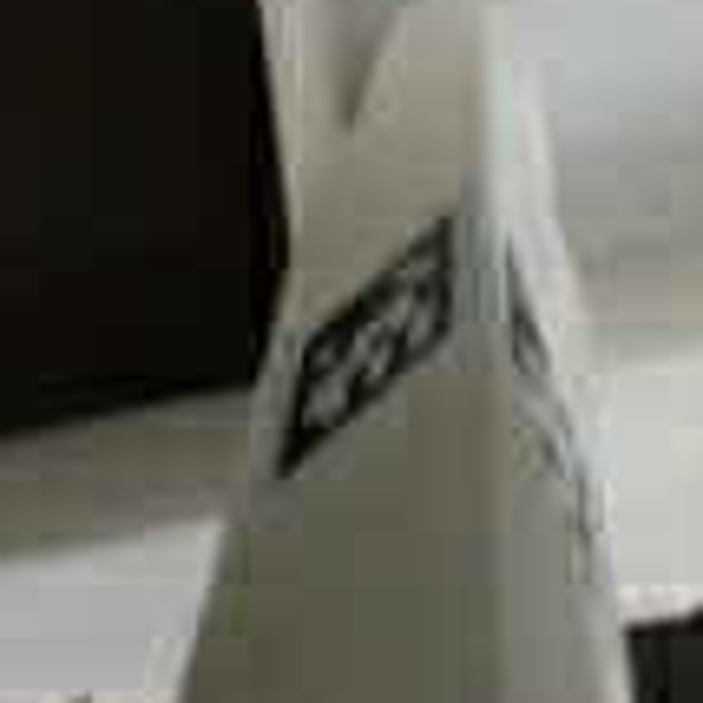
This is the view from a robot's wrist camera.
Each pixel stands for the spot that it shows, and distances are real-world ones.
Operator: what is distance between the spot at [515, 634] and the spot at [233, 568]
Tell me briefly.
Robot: I get 36 mm.
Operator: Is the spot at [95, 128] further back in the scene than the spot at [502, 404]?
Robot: Yes.
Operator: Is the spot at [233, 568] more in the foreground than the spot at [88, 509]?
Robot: Yes.
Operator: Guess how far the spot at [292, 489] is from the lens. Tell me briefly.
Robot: Its depth is about 101 mm.
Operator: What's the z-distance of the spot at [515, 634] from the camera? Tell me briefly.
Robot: Around 71 mm.
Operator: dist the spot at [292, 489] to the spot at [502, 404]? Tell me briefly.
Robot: The distance is about 22 mm.
